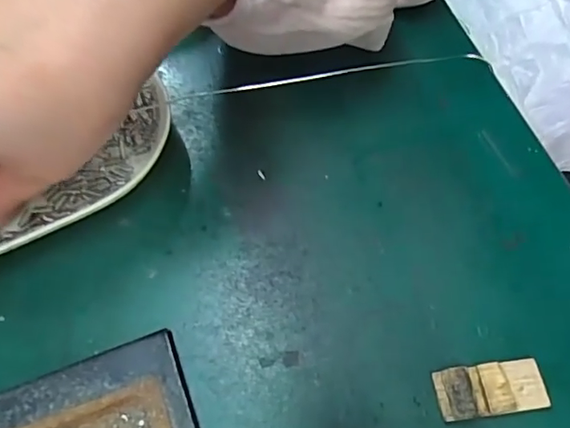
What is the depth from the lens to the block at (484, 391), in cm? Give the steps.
Edge pixels: (435, 397), (544, 382)
Real size across the view ≈ 4.1 cm
Size in the image = √((544 − 435)² + (397 − 382)²) = 110 px
Focal length ≈ 510 px
Distance from the camera = focal length × real size / size in the image = 510 × 4.1 / 110 = 19.0 cm
